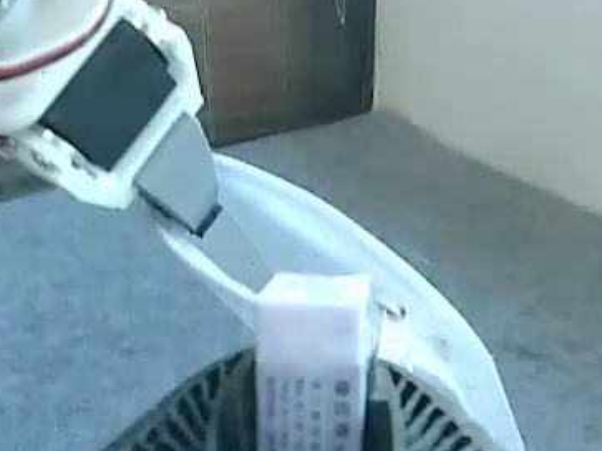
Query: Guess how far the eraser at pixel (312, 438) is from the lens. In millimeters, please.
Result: 113
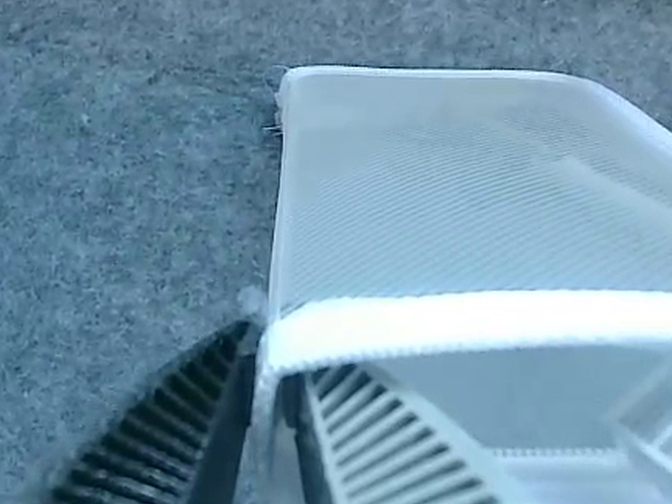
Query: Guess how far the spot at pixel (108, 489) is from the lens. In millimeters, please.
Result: 89
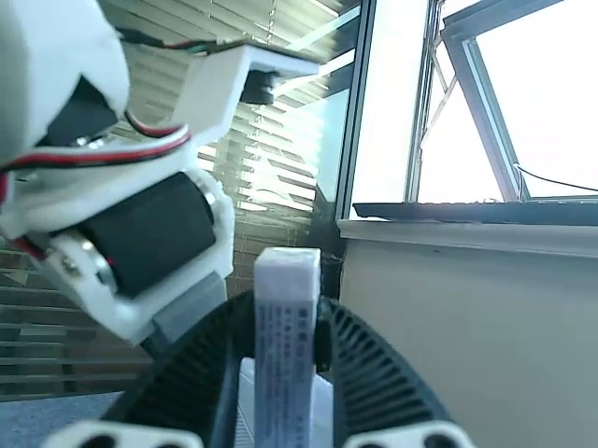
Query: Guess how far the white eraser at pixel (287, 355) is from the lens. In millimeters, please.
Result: 113
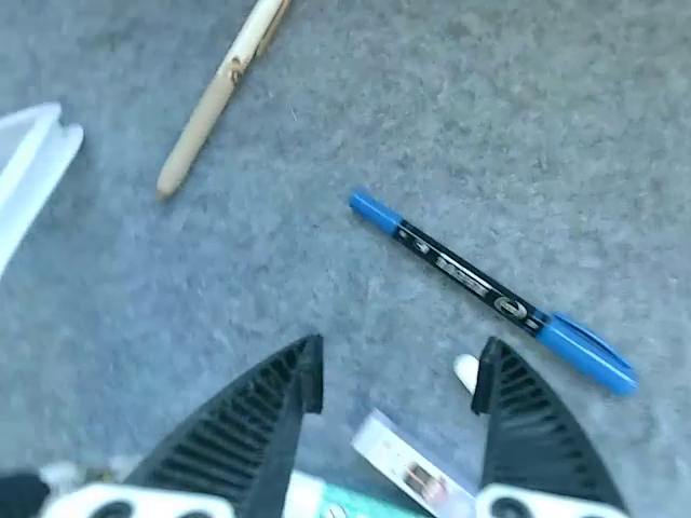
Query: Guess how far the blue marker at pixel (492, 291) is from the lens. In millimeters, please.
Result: 208
